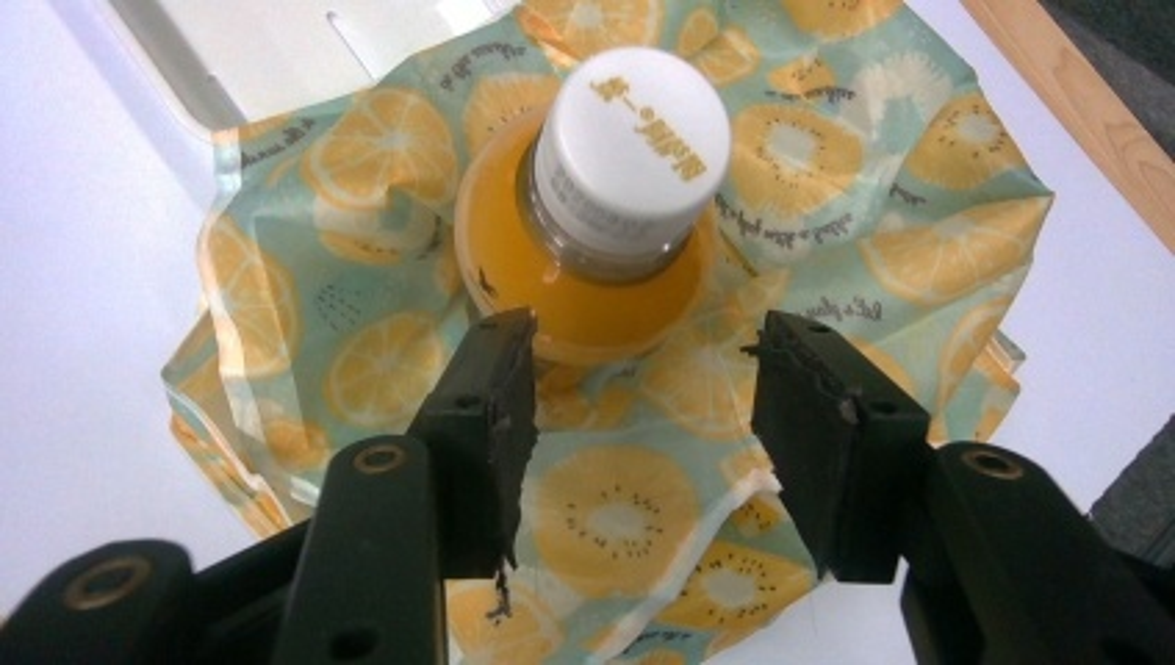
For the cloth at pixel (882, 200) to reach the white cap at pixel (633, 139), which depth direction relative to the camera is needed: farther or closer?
closer
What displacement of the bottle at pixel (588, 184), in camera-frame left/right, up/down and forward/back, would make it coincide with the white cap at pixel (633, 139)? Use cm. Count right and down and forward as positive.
0.7, -0.7, 0.2
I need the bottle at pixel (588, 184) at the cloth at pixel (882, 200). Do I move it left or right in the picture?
right
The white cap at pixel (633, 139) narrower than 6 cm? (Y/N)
Y
